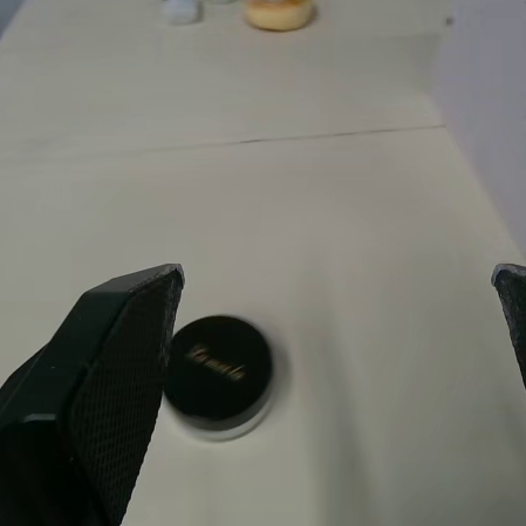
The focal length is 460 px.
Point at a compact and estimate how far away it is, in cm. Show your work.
Position in the image: (219, 378)
Endpoints: (210, 438), (228, 317)
Apparent span = sqrt((228 - 210)^2 + (438 - 317)^2) = 122 px
Real span ≈ 5.7 cm
Depth = focal length * real span / apparent span = 460 * 5.7 / 122 = 21.5 cm
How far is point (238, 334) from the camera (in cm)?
22.7
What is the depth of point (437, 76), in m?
0.380
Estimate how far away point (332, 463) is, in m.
0.205
